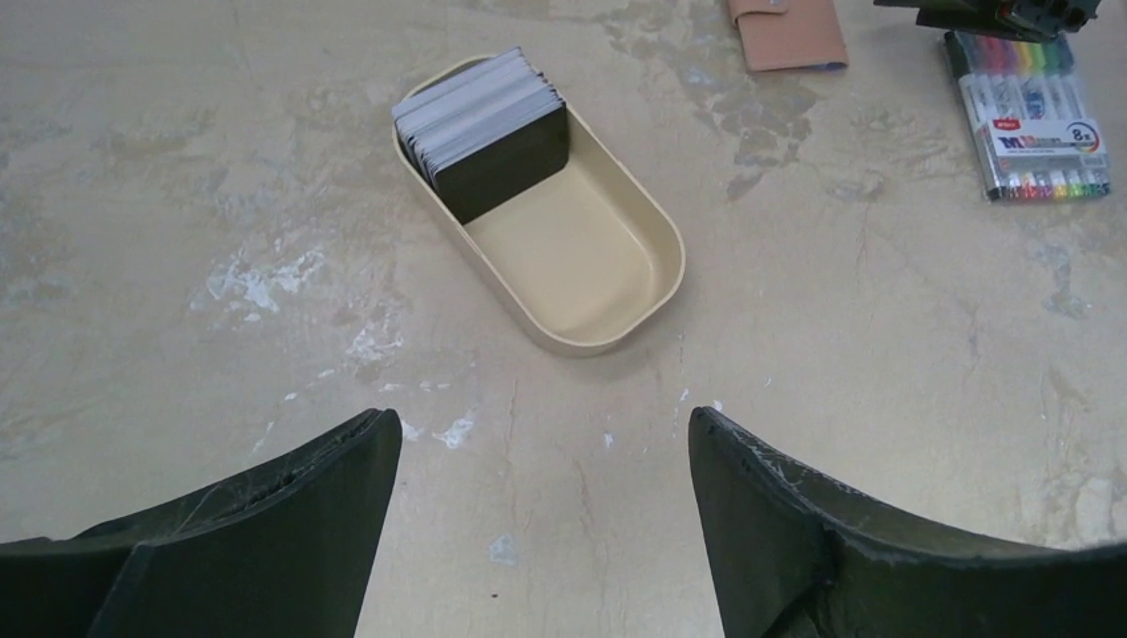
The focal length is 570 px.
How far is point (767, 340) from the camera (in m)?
0.364
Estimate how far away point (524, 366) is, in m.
0.341
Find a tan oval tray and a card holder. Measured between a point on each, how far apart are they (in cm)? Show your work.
Tan oval tray: at (573, 251), depth ≈ 36.0 cm
Card holder: at (792, 39), depth ≈ 40.9 cm
Difference in the image plane ≈ 22.6 cm
Depth difference = 40.9 − 36.0 = 4.9 cm
Total distance = √(difference in the image plane² + depth difference²) = √(22.6² + 4.9²) = 23.1 cm
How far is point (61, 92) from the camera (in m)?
0.350
